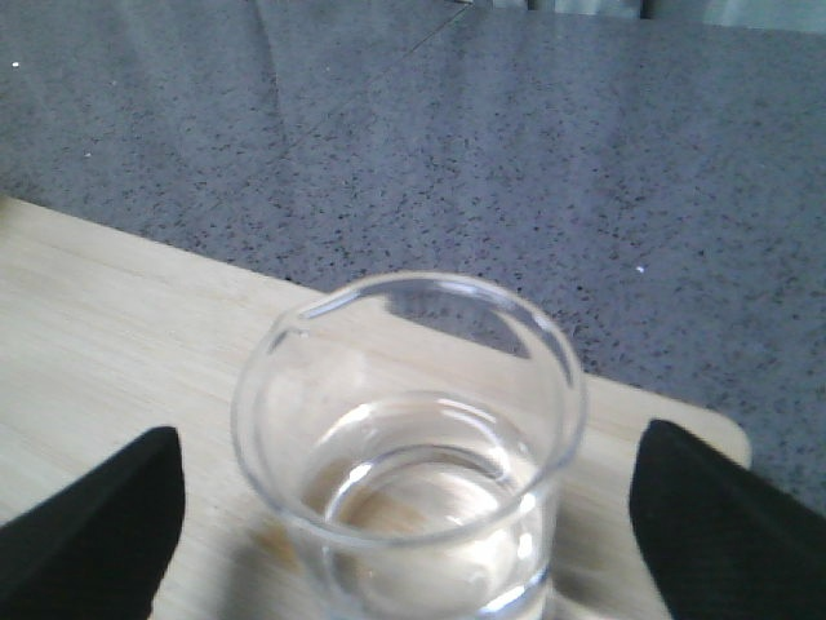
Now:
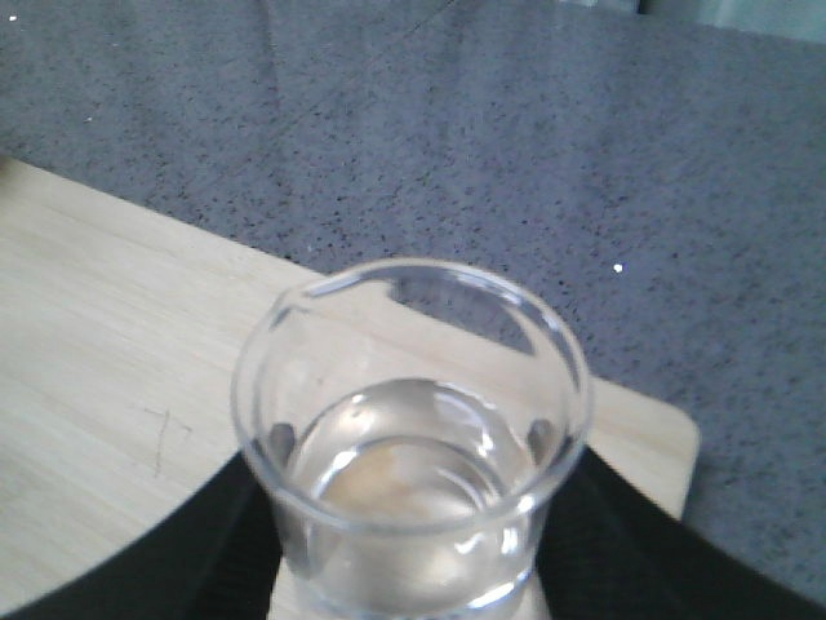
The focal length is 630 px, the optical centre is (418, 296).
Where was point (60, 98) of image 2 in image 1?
[58, 137]
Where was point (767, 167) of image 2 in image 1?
[791, 158]
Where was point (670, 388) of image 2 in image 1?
[710, 393]
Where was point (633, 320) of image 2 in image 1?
[661, 324]
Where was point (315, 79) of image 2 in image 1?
[314, 103]
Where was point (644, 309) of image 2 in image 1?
[673, 311]
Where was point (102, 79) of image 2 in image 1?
[101, 116]
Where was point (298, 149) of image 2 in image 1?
[298, 170]
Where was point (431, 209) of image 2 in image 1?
[437, 222]
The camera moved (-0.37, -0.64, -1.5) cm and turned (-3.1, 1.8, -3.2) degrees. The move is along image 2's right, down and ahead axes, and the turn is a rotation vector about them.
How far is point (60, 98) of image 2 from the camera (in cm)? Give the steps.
In image 1: (58, 137)
Lens distortion: small
Corrected for the turn = (58, 137) rotated by (3.1, -1.8, 3.2) degrees = (36, 76)
Disparity in x = 36 - 60 = -24 px
Pixels from centre = 36 - 418 = -382 px
Depth = (focal length · move right - pixels from centre · move ahead) / disparity = (630 · (-0.37) - (-382) · (-1.5)) / (-24) = (-233.1 - 573) / (-24) = -806.1 / (-24) = 33.6 cm
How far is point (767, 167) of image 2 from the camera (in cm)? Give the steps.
In image 1: (791, 158)
Lens distortion: small
Corrected for the turn = (791, 158) rotated by (3.1, -1.8, 3.2) degrees = (777, 145)
Disparity in y = 145 - 167 = -22 px
Pixels from centre = 145 - 296 = -151 px
Depth = (focal length · move down - pixels from centre · move ahead) / disparity = (630 · (-0.64) - (-151) · (-1.5)) / (-22) = (-403.2 - 226.5) / (-22) = -629.7 / (-22) = 28.6 cm
